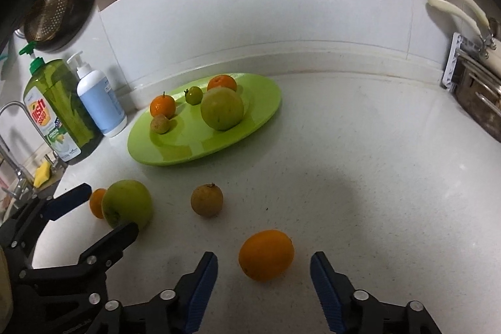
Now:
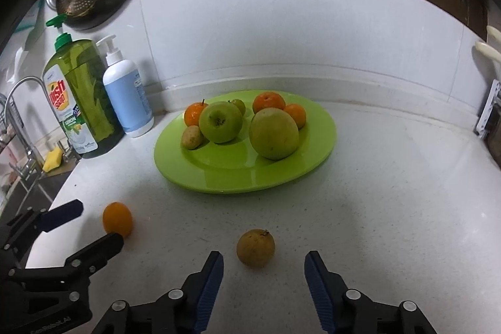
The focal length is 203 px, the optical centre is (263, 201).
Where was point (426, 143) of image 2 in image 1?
[381, 97]
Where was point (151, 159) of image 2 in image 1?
[126, 151]
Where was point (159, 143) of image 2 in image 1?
[131, 135]
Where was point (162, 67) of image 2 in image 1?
[128, 71]
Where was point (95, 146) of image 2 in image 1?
[79, 152]
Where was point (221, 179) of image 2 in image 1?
[180, 152]
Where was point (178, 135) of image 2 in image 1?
[146, 126]
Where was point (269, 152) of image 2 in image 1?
[217, 124]
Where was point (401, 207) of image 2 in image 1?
[347, 152]
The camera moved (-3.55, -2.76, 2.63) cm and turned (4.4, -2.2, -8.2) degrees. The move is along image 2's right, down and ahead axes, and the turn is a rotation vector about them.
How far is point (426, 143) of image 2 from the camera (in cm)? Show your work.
In image 1: (381, 97)
Lens distortion: too large to triangulate
Depth ~ 23.3 cm
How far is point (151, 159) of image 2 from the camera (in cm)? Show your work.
In image 1: (126, 151)
Lens distortion: too large to triangulate
Depth ~ 23.7 cm
